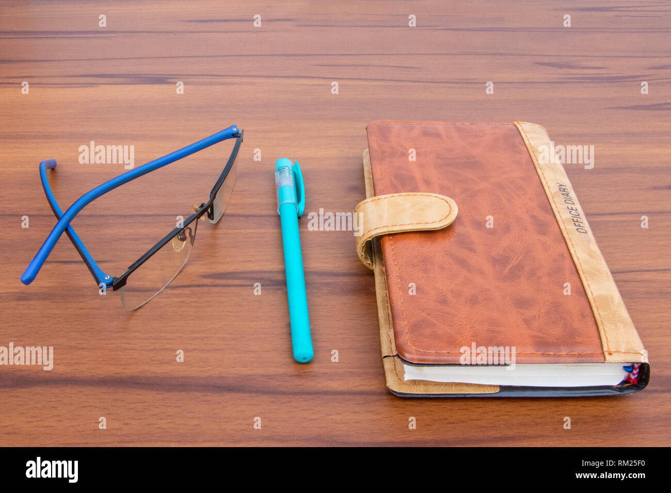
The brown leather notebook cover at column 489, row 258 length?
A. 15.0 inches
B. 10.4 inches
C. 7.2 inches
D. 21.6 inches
C.
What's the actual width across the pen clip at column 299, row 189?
0.2 inches
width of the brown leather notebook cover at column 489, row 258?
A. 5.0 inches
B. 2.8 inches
A.
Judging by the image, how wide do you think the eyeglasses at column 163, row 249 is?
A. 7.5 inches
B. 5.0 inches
B.
